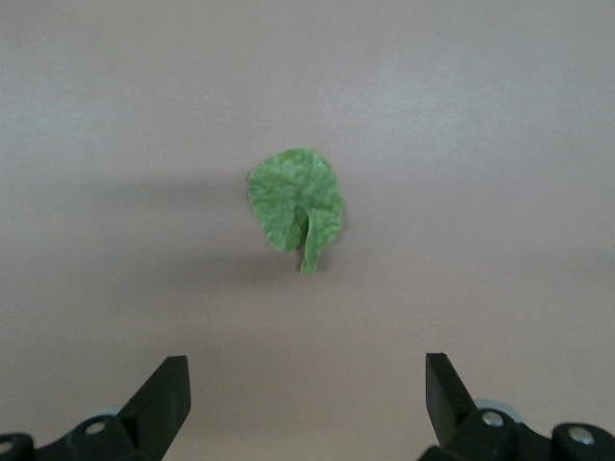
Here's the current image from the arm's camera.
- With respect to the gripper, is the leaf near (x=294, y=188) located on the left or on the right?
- I'd say left.
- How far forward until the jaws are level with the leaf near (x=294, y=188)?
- Something like 11.3 in.
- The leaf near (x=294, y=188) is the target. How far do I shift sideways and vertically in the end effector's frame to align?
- You'd move 1.2 in to the left and 2.1 in up.
